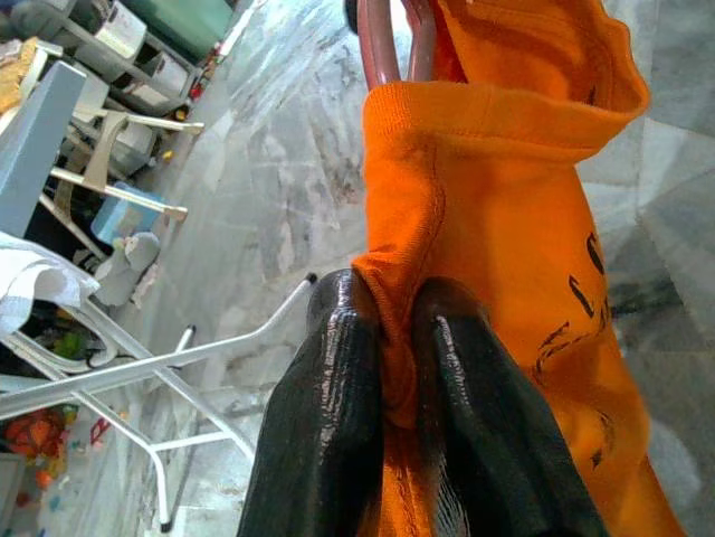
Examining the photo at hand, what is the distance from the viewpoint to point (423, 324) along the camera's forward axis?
0.240 ft

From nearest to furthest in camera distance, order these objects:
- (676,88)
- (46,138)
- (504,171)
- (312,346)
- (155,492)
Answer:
(312,346), (504,171), (46,138), (676,88), (155,492)

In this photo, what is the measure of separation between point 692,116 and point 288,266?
95.9 cm

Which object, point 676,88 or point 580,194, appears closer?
point 580,194

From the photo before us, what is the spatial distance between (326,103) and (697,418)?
128.0 cm

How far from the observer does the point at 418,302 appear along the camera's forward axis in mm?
77

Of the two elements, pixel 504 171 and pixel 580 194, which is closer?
pixel 504 171

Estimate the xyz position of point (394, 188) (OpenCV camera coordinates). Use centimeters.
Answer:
(0.6, -1.5, 8.5)

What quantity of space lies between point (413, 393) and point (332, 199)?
121.3 cm

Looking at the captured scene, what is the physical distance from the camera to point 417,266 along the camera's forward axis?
81mm

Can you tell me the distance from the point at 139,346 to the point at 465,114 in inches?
35.38

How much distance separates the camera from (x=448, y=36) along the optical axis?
5.94 inches

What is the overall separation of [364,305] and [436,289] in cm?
1.4

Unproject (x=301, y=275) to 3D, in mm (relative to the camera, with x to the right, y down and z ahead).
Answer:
(-168, 25, 1220)

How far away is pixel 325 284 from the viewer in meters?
0.077

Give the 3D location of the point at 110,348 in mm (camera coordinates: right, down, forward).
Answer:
(-489, 158, 864)

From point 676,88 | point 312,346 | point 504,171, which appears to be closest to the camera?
point 312,346

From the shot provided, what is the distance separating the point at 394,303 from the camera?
0.256 feet

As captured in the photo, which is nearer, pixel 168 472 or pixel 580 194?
pixel 580 194

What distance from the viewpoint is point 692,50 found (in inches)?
33.35

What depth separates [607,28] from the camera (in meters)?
0.148

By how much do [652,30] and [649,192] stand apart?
36.4 cm

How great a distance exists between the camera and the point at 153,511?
120.5 centimetres
